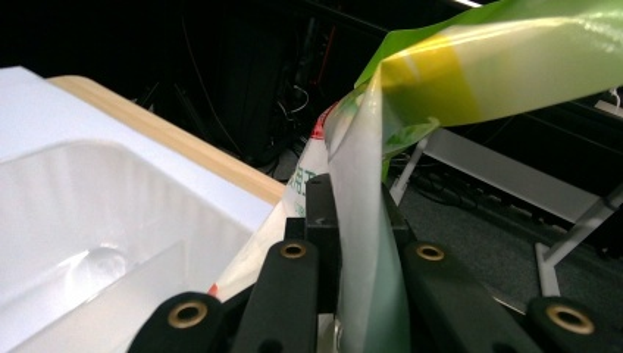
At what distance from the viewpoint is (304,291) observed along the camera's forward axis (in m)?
0.060

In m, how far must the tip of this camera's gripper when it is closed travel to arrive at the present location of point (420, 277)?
0.052

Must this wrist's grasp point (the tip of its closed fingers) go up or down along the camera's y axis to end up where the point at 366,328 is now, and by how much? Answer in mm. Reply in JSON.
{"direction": "down", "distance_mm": 25}

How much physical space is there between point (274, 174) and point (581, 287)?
58.14 inches

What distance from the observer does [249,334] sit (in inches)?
1.99

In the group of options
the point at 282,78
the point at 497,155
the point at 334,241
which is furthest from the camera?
the point at 497,155

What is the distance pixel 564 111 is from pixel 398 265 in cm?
95.3

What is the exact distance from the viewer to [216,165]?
38.6 centimetres

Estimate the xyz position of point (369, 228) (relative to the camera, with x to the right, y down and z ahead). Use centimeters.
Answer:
(1.3, 1.1, 6.9)

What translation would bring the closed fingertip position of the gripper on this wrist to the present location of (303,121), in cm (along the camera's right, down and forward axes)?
(-4.9, -29.7, 158.2)

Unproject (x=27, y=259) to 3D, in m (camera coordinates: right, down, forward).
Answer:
(-0.181, 0.053, 0.202)

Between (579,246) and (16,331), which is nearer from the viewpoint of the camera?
(16,331)

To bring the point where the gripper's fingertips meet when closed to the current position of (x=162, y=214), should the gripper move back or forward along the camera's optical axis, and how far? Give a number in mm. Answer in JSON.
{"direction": "forward", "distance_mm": 95}

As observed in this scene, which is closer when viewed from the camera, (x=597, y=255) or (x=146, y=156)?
(x=146, y=156)

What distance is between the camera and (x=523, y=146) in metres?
1.464

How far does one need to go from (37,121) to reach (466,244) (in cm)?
157.1

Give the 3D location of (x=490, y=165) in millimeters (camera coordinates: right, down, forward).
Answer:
(818, -50, 1454)

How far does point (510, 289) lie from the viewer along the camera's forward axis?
1.319 meters

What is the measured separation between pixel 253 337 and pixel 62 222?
8.88 inches

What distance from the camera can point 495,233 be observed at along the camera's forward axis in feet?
5.256

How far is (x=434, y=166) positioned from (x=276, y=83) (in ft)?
3.529

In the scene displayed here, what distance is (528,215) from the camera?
178.1 cm

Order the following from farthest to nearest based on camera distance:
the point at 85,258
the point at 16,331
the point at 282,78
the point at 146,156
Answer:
1. the point at 282,78
2. the point at 146,156
3. the point at 85,258
4. the point at 16,331

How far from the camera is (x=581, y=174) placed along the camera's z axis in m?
1.391

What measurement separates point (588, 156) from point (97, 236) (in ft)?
5.726

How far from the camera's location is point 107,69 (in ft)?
3.385

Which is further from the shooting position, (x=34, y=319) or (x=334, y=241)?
(x=34, y=319)
